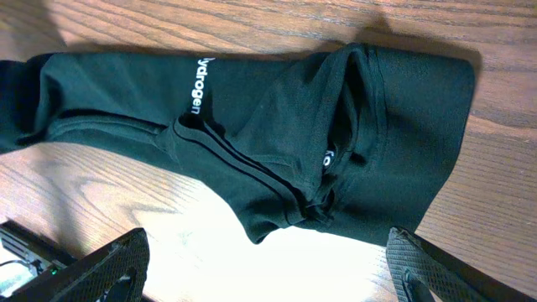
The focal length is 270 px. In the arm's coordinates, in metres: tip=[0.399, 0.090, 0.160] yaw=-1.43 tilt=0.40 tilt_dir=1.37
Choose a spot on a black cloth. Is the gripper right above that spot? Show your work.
Black cloth: pixel (317, 137)
Where the gripper would land: (326, 153)
Gap right in the image ≈ -0.007 m
Gap up in the image ≈ 0.012 m
Image right, in the arm's axes = (cos(yaw), sin(yaw)) = (cos(-1.43), sin(-1.43)) = (0.140, -0.990)
Image up, in the arm's axes = (-sin(yaw), cos(yaw)) = (0.990, 0.140)
Move = gap right · image right + gap up · image up = -0.007 · (0.140, -0.990) + 0.012 · (0.990, 0.140) = (0.011, 0.009) m
New position = tip + move = (0.399, 0.090) + (0.011, 0.009) = (0.410, 0.099) m
Length of the move = √(0.011² + 0.009²) = 0.014 m
Lined up (within 0.02 m)? 0.014 < 0.02, so yes
